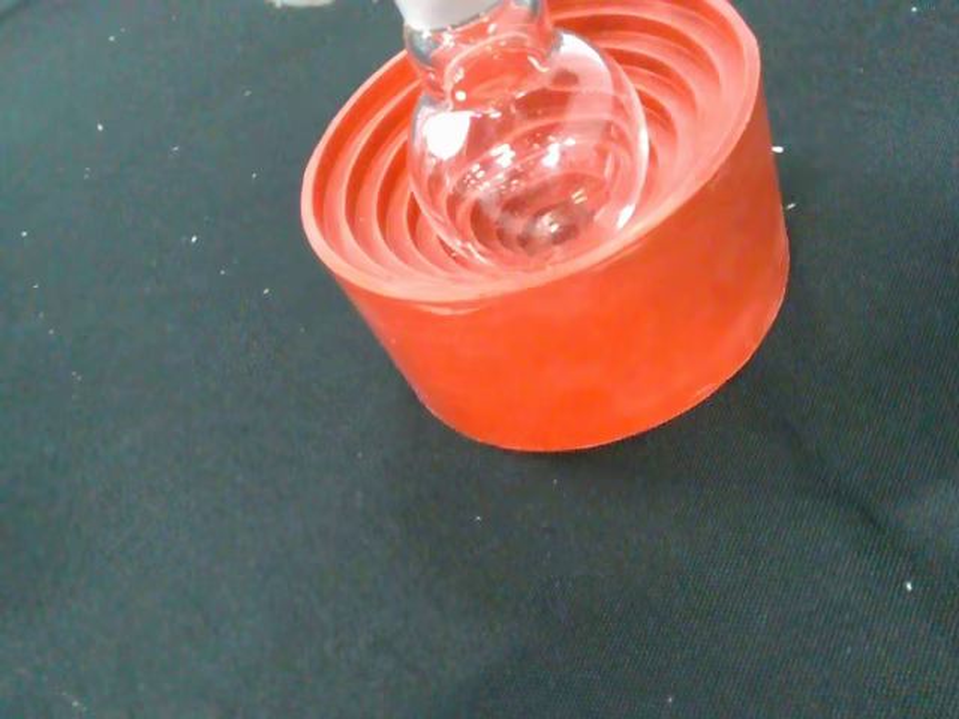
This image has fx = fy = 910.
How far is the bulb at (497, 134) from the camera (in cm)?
17.7
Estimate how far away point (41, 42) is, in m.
0.405
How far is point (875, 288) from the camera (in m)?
0.188
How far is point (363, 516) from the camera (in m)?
0.198
